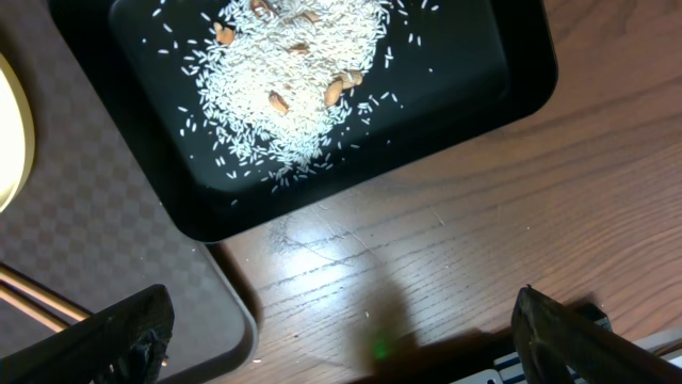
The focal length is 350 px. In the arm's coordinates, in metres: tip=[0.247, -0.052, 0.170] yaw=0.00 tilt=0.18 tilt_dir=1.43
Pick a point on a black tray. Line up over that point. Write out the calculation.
Black tray: at (486, 51)
Where the gripper would land: (333, 185)
Offset right in the picture ~ 0.110 m
Offset up in the picture ~ 0.093 m
Picture right, in the arm's axes = (cos(yaw), sin(yaw)) = (cos(0.00), sin(0.00)) = (1.000, 0.000)
Picture up, in the arm's axes = (-sin(yaw), cos(yaw)) = (0.000, 1.000)
Move = offset right * picture right + offset up * picture up = 0.110 * (1.000, 0.000) + 0.093 * (0.000, 1.000) = (0.110, 0.093) m
New position = tip + move = (0.247, -0.052) + (0.110, 0.093) = (0.357, 0.041) m
Length of the move = sqrt(0.110**2 + 0.093**2) = 0.144 m
Lined up already (within 0.02 m)? 0.144 >= 0.02, so no
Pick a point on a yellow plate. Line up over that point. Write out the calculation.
Yellow plate: at (17, 137)
Where the gripper would land: (333, 185)
Offset right in the picture ~ -0.236 m
Offset up in the picture ~ 0.033 m
Picture right, in the arm's axes = (cos(yaw), sin(yaw)) = (cos(0.00), sin(0.00)) = (1.000, 0.000)
Picture up, in the arm's axes = (-sin(yaw), cos(yaw)) = (0.000, 1.000)
Move = offset right * picture right + offset up * picture up = -0.236 * (1.000, 0.000) + 0.033 * (0.000, 1.000) = (-0.236, 0.033) m
New position = tip + move = (0.247, -0.052) + (-0.236, 0.033) = (0.011, -0.019) m
Length of the move = sqrt((-0.236)**2 + 0.033**2) = 0.238 m
Lined up already (within 0.02 m)? 0.238 >= 0.02, so no
